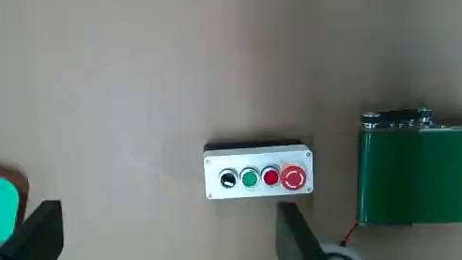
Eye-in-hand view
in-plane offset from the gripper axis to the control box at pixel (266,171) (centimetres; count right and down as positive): (11.7, 12.6)
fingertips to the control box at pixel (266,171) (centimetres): 43.1
